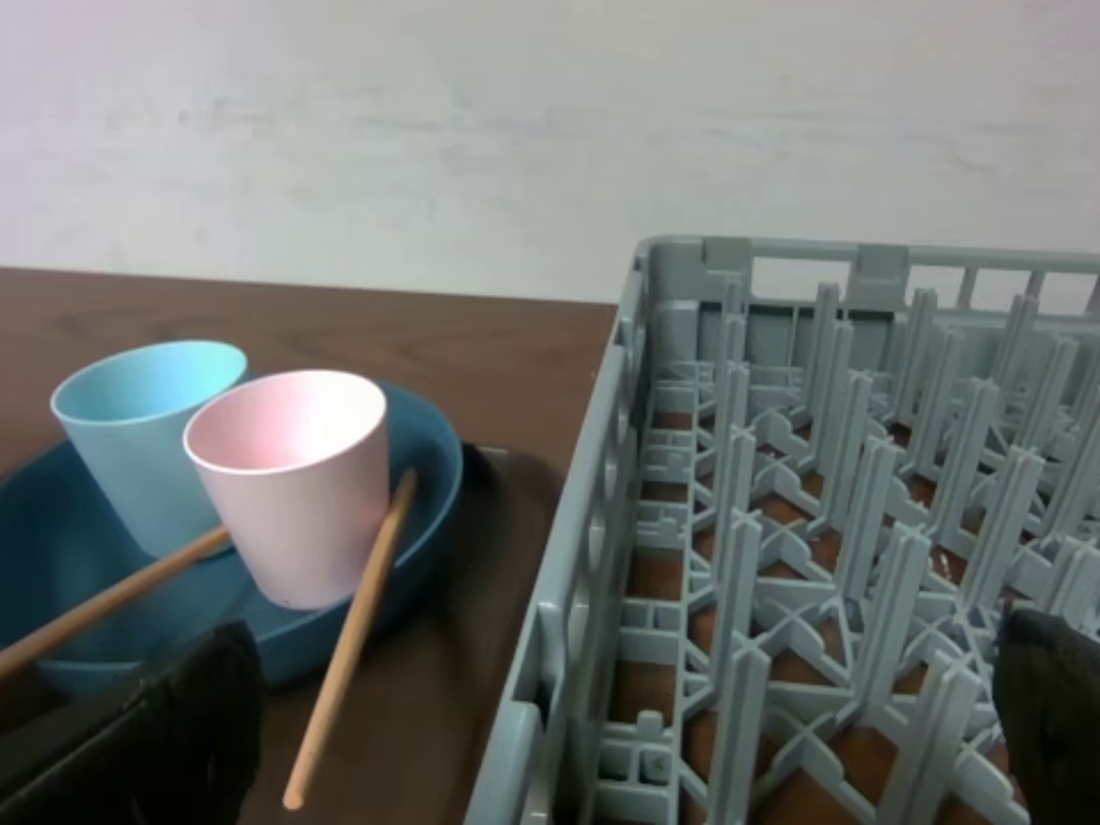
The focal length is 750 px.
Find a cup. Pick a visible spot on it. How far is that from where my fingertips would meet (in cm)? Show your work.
Where the fingertips would meet: at (610, 682), depth ≈ 9.5 cm
Cup: at (289, 436), depth ≈ 32.8 cm
Ahead = object depth − fingertip depth = 32.8 − 9.5 = 23.3 cm
Right of the fingertips ≈ -14.2 cm
Down from the fingertips ≈ -2.3 cm
Straight-line distance = √(ahead² + right² + down²) = √(23.3² + (-14.2)² + (-2.3)²) = 27.4 cm
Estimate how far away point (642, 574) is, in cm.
34.2
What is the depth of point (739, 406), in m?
0.33
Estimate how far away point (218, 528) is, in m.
0.33
